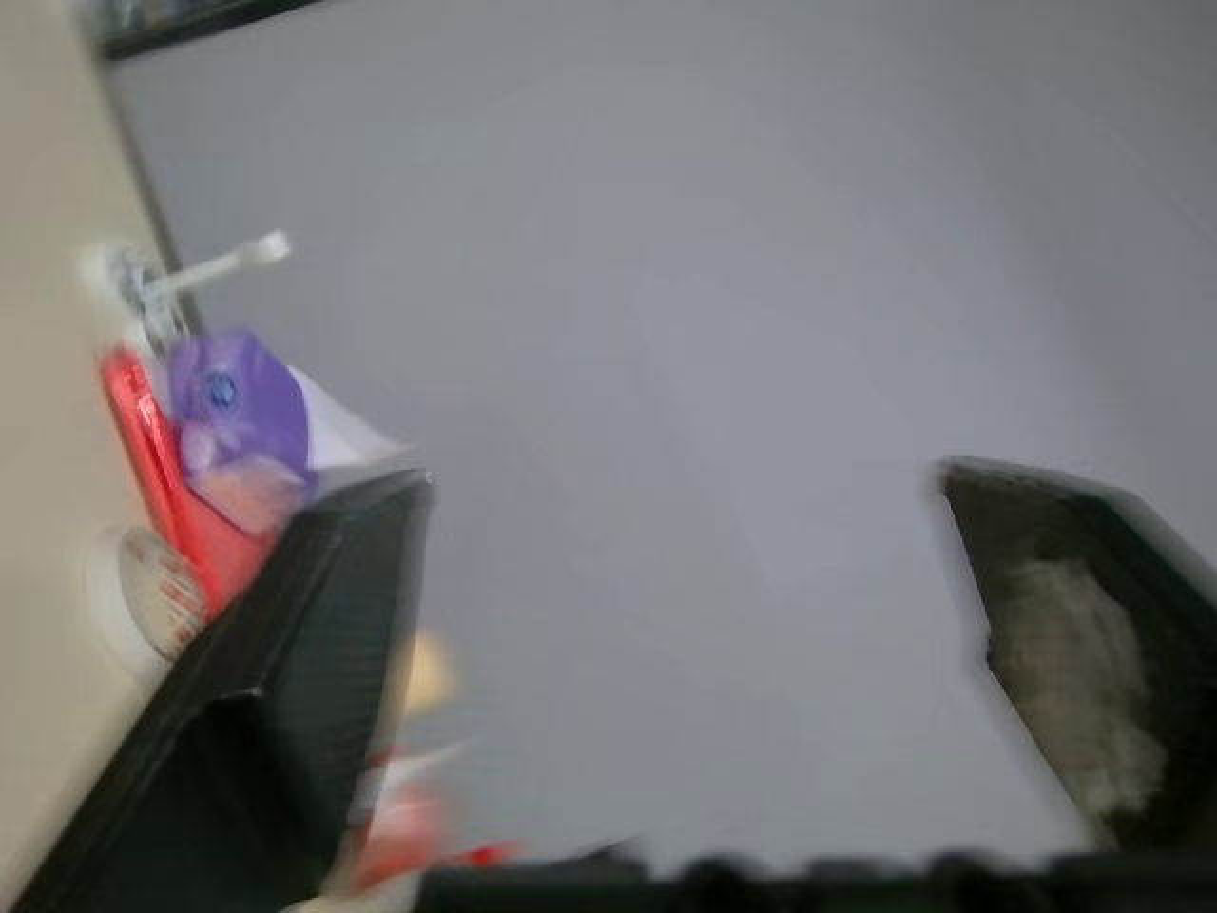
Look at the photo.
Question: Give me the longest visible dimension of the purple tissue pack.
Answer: 13.9 cm

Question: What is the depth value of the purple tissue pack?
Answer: 45.7 cm

